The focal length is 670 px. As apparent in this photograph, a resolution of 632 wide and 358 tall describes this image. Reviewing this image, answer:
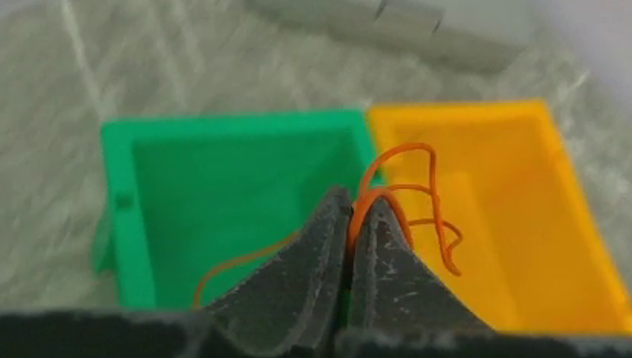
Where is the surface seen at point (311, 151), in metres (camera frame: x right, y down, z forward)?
(-0.001, -0.014, 0.326)

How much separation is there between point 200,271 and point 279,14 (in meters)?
0.167

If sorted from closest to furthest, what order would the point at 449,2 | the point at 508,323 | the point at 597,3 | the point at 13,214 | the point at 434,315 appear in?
the point at 434,315
the point at 13,214
the point at 508,323
the point at 449,2
the point at 597,3

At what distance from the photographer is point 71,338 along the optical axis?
0.117 ft

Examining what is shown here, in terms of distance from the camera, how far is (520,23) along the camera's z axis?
17.61 inches

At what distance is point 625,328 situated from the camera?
0.329 metres

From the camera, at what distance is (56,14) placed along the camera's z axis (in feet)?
1.219

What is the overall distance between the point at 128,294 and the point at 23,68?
0.540ft

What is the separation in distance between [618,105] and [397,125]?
29.2 cm

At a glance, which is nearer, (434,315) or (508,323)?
(434,315)

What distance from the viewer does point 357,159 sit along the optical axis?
31.4cm

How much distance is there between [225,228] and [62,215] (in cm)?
7.6

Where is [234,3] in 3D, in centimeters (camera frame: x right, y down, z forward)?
(-5.0, -11.1, 41.8)

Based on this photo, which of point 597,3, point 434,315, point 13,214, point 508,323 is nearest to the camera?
point 434,315

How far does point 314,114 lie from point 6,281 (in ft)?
0.503

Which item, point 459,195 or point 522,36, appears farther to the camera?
point 522,36

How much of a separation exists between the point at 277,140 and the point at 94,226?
10.0 centimetres

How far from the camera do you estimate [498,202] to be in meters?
0.403

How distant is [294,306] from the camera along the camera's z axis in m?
0.085

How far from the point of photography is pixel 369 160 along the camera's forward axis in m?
0.312

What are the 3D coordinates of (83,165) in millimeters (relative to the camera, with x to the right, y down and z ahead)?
(-114, -8, 343)

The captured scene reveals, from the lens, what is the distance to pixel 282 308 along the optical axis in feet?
0.275

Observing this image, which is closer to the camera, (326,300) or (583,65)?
(326,300)
